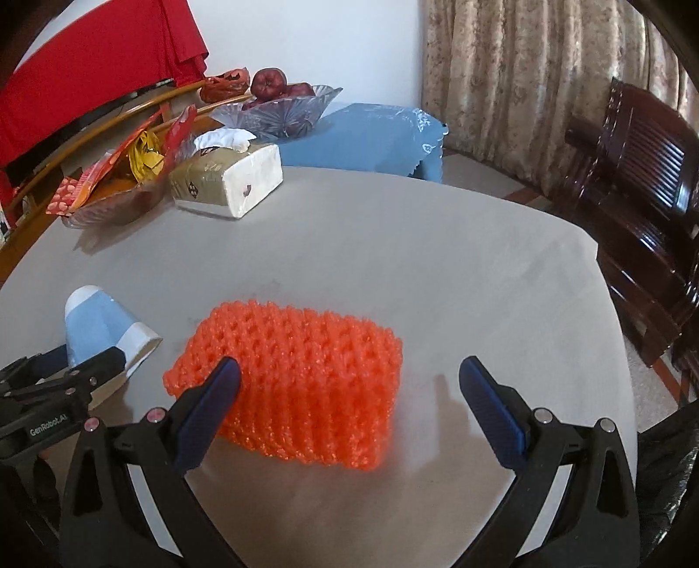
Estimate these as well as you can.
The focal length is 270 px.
**Question:** For this image, determine the depth of the fruit bowl seen at <285, 110>. If it isn't there, say "NOT_FOUND".
**Answer:** 14.4 inches

